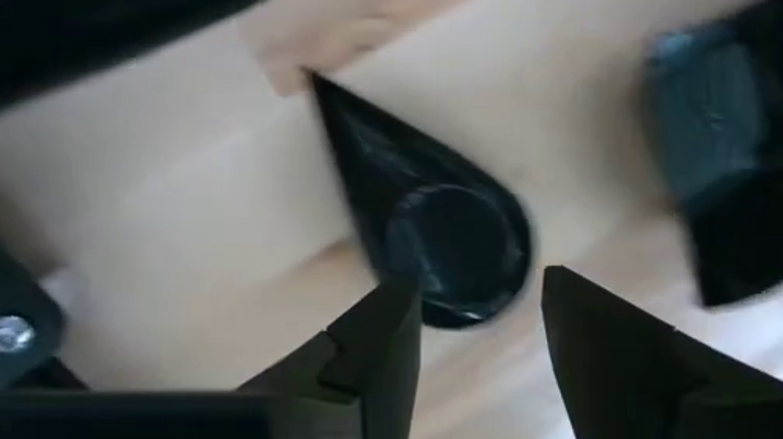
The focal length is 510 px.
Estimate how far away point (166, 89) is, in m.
0.135
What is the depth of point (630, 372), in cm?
6.8
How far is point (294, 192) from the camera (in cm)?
15.0
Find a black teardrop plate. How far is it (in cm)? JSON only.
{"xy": [441, 222], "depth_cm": 15.0}
